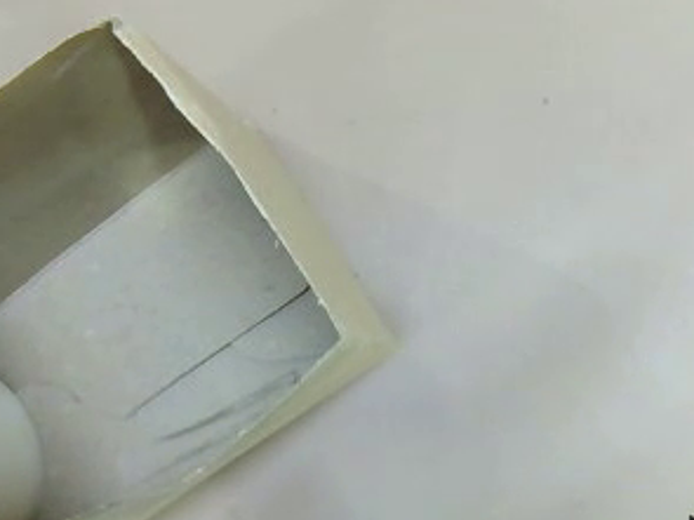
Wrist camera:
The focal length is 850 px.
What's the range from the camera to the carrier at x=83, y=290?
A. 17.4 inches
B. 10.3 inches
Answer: B
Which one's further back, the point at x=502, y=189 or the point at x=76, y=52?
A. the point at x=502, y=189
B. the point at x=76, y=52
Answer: A
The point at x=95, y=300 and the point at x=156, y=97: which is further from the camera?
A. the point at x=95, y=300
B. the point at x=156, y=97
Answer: A
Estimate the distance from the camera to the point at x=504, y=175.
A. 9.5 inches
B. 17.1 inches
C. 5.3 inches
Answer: A
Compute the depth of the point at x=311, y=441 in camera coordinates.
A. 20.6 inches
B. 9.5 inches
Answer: B
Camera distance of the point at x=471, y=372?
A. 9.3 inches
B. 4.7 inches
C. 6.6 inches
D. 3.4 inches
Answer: A
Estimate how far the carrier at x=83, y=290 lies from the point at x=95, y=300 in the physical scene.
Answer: 0.2 inches
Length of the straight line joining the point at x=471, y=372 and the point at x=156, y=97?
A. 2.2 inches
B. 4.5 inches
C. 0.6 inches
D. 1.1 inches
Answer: B
